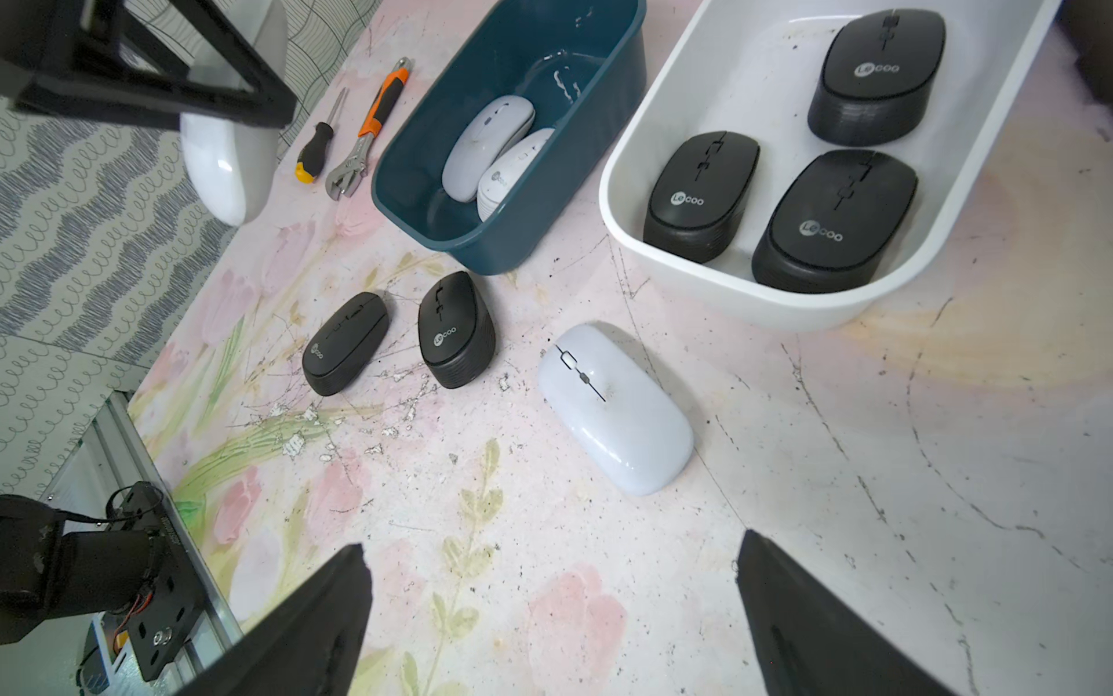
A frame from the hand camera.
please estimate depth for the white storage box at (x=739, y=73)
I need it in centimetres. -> 29.7 cm
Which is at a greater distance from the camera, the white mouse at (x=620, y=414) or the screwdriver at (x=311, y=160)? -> the screwdriver
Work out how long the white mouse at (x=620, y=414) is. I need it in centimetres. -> 10.8 cm
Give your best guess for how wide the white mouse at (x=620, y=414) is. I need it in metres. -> 0.055 m
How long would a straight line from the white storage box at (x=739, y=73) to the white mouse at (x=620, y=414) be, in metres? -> 0.262 m
